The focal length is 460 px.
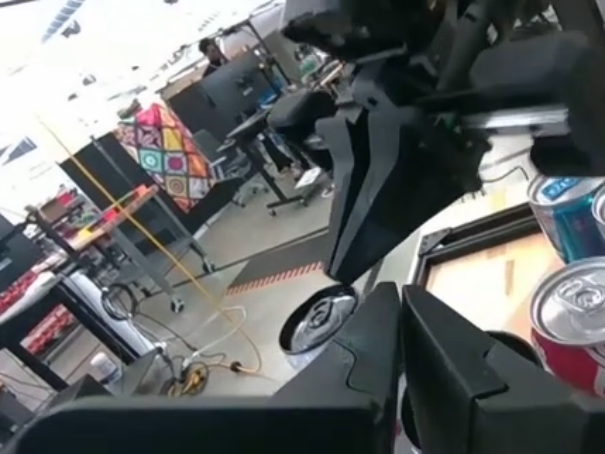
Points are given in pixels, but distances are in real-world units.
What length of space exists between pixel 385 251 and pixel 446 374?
0.139 meters

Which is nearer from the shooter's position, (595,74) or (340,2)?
(595,74)

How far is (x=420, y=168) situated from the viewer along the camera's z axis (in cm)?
19.9

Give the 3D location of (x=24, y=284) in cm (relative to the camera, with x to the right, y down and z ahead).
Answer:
(-169.0, 35.0, 301.5)

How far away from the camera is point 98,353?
11.777 feet

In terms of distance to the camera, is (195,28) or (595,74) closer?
(595,74)

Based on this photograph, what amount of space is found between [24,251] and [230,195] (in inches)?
110.58

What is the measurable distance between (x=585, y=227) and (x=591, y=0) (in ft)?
1.251

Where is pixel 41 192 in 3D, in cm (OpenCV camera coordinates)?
(-244.9, -33.0, 463.0)

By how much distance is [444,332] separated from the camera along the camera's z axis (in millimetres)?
76

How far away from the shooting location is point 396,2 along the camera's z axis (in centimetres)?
18.1

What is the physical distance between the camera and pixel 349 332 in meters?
0.078

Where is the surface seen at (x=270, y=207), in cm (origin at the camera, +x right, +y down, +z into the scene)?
(-32.5, -20.3, 491.9)

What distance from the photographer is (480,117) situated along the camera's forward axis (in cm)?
18.2

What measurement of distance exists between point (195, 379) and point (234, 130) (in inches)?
95.20

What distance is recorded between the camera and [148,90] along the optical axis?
5128mm

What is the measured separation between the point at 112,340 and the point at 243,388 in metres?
1.356

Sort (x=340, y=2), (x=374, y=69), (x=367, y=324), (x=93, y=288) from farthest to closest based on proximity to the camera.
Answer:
(x=93, y=288) → (x=374, y=69) → (x=340, y=2) → (x=367, y=324)

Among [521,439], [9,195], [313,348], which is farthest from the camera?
[9,195]

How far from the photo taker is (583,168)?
16.6 cm

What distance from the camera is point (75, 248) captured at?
325.0cm

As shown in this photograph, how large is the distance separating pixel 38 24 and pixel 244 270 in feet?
9.964
